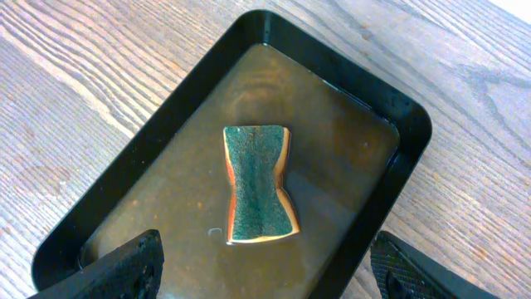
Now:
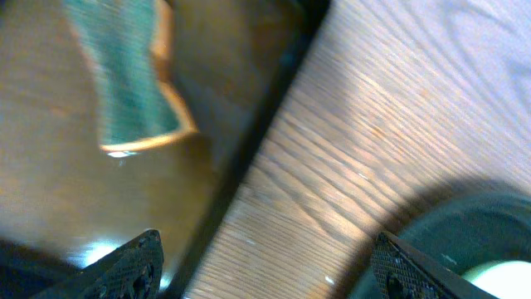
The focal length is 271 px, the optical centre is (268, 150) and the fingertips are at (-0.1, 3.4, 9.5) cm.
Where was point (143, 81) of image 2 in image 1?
[266, 190]
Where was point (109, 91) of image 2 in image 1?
[241, 196]
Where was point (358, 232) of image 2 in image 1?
out of view
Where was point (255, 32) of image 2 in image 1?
[355, 149]
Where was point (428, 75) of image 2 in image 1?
out of view
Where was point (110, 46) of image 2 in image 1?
[247, 162]
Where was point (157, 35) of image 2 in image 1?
[280, 155]
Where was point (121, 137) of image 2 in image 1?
[245, 234]
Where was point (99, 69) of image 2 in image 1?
[237, 179]
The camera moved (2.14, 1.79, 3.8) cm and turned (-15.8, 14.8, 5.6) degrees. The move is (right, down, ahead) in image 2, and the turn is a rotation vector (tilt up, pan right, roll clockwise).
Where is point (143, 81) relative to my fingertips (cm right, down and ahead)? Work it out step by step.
Same point in image 1: (266, 190)
Lens distortion: small
Without the rotation = (266, 190) rotated by (15.8, -14.8, -5.6) degrees = (194, 118)
Shift in x = 194 − 143 = 51 px
Pixels from centre = 194 − 268 = -74 px
Depth = (focal length × move right − pixels from centre × move ahead) / shift = (271 × 2.14 − (-74) × 3.8) / 51 = (579.94 − (-281.2)) / 51 = 861.14 / 51 = 16.9 cm
Right of the camera = (x − centre x) × depth / focal length = (143 − 268) × 16.9 / 271 = -7.8 cm
Down from the camera = (y − centre y) × depth / focal length = (81 − 150) × 16.9 / 271 = -4.3 cm
From the fingertips = (right, down, depth) − fingertips = (-7.8, -4.3, 16.9) − (-0.1, 3.4, 9.5) = (-7.7, -7.7, 7.4) cm
Would closing now pinch that exact spot? no
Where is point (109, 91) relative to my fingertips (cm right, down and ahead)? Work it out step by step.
Same point in image 1: (241, 196)
Lens distortion: small
Without the rotation = (241, 196) rotated by (15.8, -14.8, -5.6) degrees = (168, 127)
Shift in x = 168 − 109 = 59 px
Pixels from centre = 168 − 268 = -100 px
Depth = (focal length × move right − pixels from centre × move ahead) / shift = (271 × 2.14 − (-100) × 3.8) / 59 = (579.94 − (-380)) / 59 = 959.94 / 59 = 16.3 cm
Right of the camera = (x − centre x) × depth / focal length = (109 − 268) × 16.3 / 271 = -9.6 cm
Down from the camera = (y − centre y) × depth / focal length = (91 − 150) × 16.3 / 271 = -3.5 cm
From the fingertips = (right, down, depth) − fingertips = (-9.6, -3.5, 16.3) − (-0.1, 3.4, 9.5) = (-9.5, -6.9, 6.8) cm
Would closing now pinch that exact spot? no
